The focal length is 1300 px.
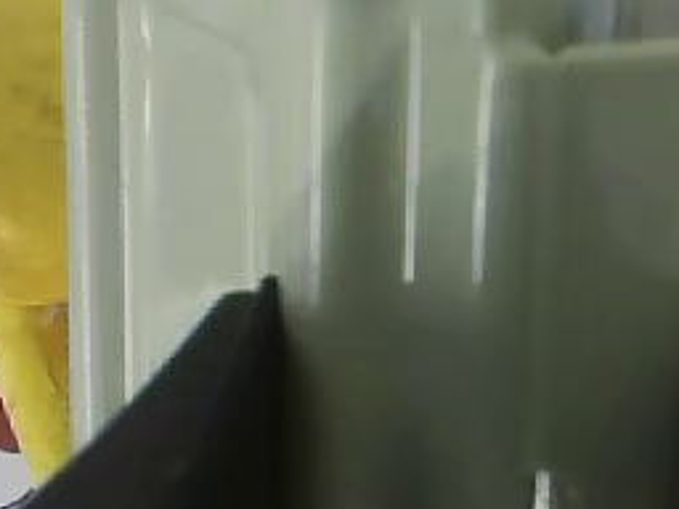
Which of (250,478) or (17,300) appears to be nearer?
(250,478)

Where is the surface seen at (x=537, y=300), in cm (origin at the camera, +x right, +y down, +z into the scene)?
(1.4, 0.3, 9.5)

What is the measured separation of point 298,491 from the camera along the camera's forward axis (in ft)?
0.369

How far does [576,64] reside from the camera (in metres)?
0.090

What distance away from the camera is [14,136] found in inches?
10.24

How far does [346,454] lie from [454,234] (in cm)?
2.2

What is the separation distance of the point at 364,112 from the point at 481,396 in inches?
0.91

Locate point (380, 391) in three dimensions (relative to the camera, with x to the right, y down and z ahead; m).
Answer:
(0.003, 0.011, 0.104)

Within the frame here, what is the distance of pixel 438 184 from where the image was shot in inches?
3.80

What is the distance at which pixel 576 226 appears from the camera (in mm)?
94

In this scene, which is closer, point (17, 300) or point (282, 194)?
point (282, 194)

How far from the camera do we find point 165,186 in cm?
14.3

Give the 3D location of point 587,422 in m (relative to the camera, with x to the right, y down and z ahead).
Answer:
(0.019, 0.013, 0.099)

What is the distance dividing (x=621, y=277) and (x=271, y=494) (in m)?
0.033

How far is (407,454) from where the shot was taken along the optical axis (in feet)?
0.339

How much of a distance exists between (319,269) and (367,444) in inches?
0.56

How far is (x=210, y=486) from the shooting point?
0.091 metres

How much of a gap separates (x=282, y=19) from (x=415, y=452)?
0.036 metres

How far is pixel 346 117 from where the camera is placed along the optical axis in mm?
101
